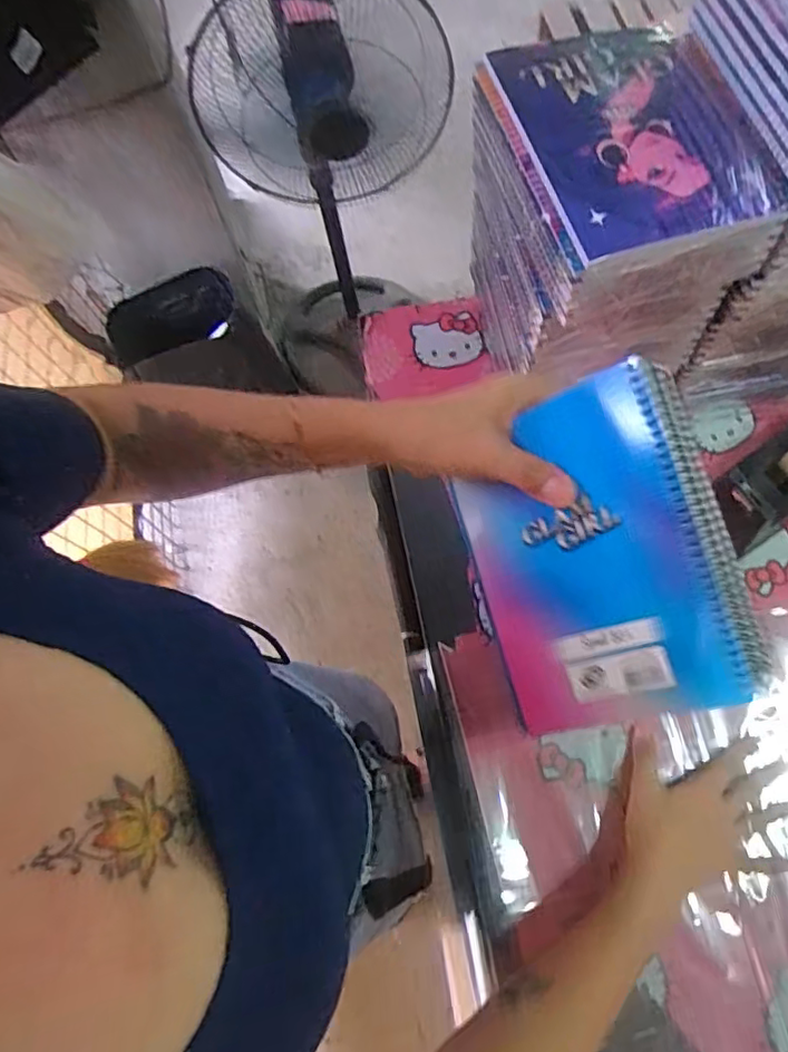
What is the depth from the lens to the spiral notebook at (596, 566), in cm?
37.6
